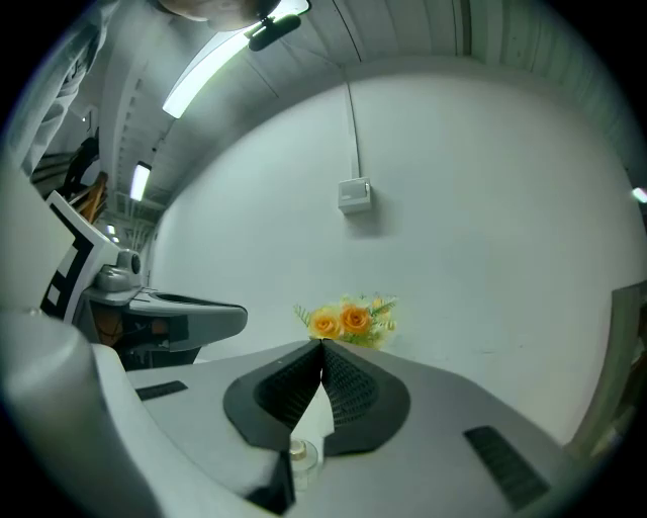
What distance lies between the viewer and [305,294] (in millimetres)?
440

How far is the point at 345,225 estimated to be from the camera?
0.429 m

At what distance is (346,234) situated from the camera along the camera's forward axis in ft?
1.385

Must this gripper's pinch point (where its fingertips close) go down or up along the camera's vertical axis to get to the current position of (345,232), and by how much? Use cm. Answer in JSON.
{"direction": "up", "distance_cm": 12.8}

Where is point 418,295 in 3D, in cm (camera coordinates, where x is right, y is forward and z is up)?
(21.9, 31.8, -8.6)

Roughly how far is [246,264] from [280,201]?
28.8 cm

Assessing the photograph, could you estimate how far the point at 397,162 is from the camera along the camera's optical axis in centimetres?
39.5

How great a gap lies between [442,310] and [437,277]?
0.075m

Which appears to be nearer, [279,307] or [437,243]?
[437,243]

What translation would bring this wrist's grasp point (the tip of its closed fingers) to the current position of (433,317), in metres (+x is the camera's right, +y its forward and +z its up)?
(0.256, 0.187, -0.080)

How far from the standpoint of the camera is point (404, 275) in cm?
33.9

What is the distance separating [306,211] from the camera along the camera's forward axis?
0.498 metres

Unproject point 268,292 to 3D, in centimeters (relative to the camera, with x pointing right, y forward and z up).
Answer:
(-19.1, 50.6, -11.7)

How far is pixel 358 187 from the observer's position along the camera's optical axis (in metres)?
0.383

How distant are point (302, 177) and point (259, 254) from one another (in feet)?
1.109

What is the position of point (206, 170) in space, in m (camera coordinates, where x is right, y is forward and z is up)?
(-1.127, 1.143, 0.854)

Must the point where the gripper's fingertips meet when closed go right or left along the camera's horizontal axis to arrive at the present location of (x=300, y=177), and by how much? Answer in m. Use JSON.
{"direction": "left", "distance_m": 0.081}

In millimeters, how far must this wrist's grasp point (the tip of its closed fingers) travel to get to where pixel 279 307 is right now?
405

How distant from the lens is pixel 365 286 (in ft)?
1.223

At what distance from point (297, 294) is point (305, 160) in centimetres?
51.8

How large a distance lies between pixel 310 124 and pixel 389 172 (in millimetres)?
512

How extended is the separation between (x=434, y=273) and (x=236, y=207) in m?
0.870

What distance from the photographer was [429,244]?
1.073 ft

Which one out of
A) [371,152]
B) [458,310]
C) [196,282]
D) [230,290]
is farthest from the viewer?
[196,282]

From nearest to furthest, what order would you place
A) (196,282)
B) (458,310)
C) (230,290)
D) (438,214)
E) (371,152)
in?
(458,310), (438,214), (371,152), (230,290), (196,282)
